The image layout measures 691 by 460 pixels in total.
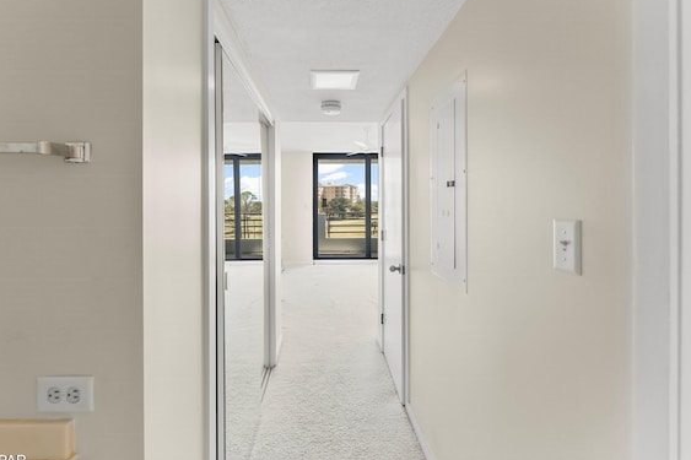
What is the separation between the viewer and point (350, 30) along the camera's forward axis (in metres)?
2.08

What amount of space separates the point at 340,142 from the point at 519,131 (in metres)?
7.15

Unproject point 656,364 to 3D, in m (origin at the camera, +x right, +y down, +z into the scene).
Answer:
(0.54, 0.23, 0.81)

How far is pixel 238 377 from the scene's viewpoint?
87.9 inches

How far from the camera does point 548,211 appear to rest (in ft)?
3.90

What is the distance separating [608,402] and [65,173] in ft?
4.25

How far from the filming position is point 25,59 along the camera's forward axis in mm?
1039

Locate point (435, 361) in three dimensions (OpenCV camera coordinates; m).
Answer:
(0.45, 0.67, 2.34)

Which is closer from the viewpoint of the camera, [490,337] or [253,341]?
[490,337]

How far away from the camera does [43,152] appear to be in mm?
953

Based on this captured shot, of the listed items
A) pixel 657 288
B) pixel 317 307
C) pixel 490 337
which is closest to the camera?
pixel 657 288

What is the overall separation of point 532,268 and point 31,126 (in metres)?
1.32

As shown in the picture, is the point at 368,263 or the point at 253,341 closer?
the point at 253,341

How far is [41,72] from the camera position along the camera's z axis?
104 centimetres

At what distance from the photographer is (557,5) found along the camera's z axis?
1.11 meters

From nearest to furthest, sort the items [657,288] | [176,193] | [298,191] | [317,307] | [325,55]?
[657,288] → [176,193] → [325,55] → [317,307] → [298,191]

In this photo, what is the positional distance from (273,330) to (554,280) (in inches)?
114

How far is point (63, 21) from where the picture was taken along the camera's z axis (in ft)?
3.42

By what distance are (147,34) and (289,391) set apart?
276 cm

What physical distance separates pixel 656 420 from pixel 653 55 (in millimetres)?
632

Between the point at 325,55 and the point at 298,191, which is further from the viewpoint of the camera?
the point at 298,191

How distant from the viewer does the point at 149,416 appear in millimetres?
1120

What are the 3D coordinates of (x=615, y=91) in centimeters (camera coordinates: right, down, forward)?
(53, -27, 91)
